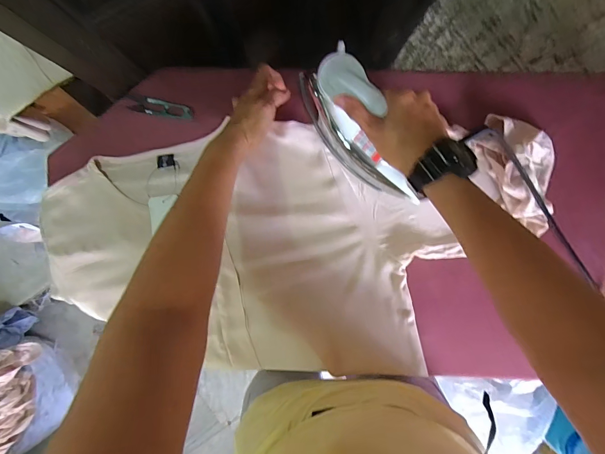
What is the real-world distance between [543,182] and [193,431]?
4.659 ft

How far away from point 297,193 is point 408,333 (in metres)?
0.274

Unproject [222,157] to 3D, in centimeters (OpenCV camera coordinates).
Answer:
(-9.2, -8.0, 37.2)

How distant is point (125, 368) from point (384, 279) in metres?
0.365

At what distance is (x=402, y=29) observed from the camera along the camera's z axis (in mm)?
930

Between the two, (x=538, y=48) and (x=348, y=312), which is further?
(x=538, y=48)

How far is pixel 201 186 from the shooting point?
35.0cm

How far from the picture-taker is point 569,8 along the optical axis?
1.844ft

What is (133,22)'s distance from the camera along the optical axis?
483 mm

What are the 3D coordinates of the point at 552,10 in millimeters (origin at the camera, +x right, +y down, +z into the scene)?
(452, -391, 588)

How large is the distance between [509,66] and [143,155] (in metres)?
0.793

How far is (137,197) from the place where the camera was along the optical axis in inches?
19.55

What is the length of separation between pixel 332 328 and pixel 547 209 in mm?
355

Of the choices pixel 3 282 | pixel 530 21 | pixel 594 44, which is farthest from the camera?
pixel 3 282

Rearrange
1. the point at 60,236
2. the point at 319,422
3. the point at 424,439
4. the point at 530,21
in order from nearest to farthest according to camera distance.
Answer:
the point at 424,439 → the point at 319,422 → the point at 60,236 → the point at 530,21

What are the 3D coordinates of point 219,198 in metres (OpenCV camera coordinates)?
(-0.091, -0.031, 0.358)

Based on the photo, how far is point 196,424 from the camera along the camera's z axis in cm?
129.9

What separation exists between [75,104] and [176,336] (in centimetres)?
103.8

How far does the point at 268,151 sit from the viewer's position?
486mm

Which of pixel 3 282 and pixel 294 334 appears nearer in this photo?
pixel 294 334

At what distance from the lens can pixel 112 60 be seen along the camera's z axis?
415 millimetres

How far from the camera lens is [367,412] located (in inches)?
15.07

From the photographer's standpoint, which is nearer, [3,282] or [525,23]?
[525,23]
